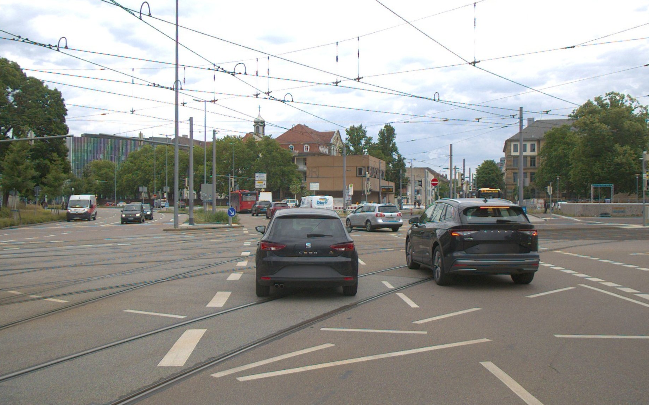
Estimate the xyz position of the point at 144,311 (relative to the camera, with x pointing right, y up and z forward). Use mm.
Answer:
(-2583, -1491, 8162)

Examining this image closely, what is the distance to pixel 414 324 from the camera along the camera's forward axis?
721cm

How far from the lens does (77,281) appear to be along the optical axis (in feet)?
37.4

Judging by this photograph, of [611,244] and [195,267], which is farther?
[611,244]

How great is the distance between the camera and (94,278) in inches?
466

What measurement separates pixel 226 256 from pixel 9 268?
5546 millimetres

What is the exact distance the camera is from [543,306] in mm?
8355

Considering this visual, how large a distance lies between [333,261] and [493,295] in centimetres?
290

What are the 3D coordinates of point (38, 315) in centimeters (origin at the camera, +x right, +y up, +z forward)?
(-403, -152, 803)

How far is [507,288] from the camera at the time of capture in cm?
1017

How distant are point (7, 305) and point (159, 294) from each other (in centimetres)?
227

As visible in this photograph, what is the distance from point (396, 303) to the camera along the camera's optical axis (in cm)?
877

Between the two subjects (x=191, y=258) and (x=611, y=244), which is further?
(x=611, y=244)

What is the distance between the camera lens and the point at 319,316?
8192 millimetres

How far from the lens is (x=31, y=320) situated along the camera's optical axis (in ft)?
25.0

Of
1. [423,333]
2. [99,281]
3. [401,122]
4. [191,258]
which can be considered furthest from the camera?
[401,122]

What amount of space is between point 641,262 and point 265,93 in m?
13.7

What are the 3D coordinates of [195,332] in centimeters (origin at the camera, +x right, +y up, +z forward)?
(-155, -149, 683)

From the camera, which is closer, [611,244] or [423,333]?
[423,333]

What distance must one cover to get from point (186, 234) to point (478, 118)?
1530 cm

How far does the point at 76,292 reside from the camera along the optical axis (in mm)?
9928

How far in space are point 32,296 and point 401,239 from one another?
55.6 ft

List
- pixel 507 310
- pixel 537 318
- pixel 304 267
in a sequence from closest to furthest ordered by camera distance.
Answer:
pixel 537 318 → pixel 507 310 → pixel 304 267
